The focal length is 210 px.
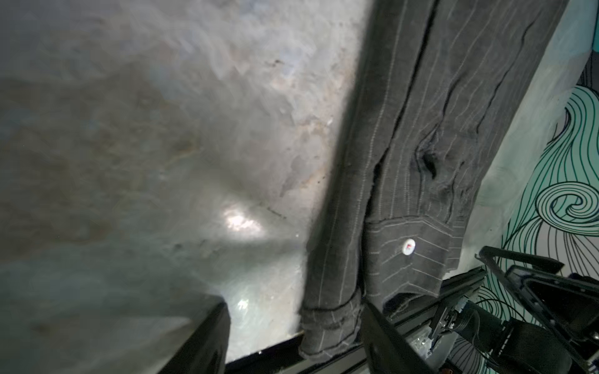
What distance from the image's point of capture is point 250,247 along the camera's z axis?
0.296 feet

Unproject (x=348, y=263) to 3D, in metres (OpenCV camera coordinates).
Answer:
(0.028, 0.036, 0.112)

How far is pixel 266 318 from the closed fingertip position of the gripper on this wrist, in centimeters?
2.6

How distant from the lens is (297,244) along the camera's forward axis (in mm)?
107

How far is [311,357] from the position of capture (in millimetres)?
124

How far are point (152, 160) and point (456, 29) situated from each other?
147mm

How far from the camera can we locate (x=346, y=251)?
0.357 ft

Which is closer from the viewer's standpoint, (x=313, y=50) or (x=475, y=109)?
(x=313, y=50)

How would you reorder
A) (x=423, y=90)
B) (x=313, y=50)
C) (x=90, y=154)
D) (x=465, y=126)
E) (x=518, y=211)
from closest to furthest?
1. (x=90, y=154)
2. (x=313, y=50)
3. (x=423, y=90)
4. (x=465, y=126)
5. (x=518, y=211)

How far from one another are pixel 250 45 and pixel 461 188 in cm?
20.3

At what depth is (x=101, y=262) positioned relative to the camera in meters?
0.061

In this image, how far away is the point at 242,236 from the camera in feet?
0.283

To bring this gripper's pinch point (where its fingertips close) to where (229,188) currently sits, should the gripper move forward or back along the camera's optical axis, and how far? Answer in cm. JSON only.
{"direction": "back", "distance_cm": 1.8}

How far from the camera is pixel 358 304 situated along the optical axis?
126 millimetres

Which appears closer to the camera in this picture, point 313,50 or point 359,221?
point 313,50

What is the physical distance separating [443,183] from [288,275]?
5.11 inches

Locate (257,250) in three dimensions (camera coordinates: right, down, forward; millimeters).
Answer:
(-17, 25, 93)

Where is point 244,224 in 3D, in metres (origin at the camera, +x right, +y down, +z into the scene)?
(-0.021, 0.012, 0.085)

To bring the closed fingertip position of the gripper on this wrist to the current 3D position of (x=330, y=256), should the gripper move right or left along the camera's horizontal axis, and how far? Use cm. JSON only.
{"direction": "right", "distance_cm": 1.9}

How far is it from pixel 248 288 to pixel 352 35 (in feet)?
0.365

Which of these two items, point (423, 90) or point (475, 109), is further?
point (475, 109)

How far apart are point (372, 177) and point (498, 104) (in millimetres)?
159

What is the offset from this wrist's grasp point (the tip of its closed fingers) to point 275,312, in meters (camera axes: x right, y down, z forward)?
(-0.010, 0.011, 0.021)

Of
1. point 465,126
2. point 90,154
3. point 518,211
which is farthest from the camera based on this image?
point 518,211

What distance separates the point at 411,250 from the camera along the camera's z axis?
148 millimetres

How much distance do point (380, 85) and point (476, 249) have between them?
0.435 metres

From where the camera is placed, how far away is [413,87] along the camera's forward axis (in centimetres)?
9.6
